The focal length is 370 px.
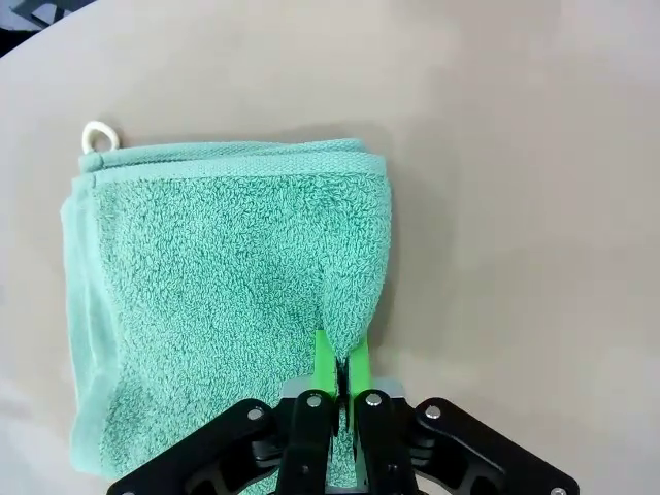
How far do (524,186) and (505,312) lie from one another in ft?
0.179

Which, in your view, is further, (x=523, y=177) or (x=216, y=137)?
(x=216, y=137)

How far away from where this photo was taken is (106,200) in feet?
0.490

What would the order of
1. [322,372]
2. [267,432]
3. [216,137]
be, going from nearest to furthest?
[267,432] → [322,372] → [216,137]

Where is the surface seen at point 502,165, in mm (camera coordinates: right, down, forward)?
(71, -37, 140)

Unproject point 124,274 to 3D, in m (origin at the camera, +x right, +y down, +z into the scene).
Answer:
(-0.094, 0.009, 0.151)

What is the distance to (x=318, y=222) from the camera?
135 mm

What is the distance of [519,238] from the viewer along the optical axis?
0.143 meters

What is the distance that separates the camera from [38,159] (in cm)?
19.5

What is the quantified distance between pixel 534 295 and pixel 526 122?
74 millimetres

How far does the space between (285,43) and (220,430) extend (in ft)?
0.515

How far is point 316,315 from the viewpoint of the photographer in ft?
0.472

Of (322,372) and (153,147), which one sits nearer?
(322,372)

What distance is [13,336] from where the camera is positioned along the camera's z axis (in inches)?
9.09

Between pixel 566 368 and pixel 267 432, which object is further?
pixel 566 368

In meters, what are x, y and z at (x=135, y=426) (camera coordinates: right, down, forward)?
(-0.095, 0.083, 0.150)

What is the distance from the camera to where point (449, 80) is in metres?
0.140

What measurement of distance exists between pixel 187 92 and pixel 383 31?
0.099 meters

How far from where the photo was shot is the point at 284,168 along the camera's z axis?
13.4 centimetres

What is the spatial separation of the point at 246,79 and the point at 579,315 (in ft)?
0.612

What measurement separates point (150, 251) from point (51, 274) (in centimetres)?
12.8

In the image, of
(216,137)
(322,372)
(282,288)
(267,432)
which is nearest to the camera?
(267,432)

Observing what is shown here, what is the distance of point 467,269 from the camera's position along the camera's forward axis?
150mm
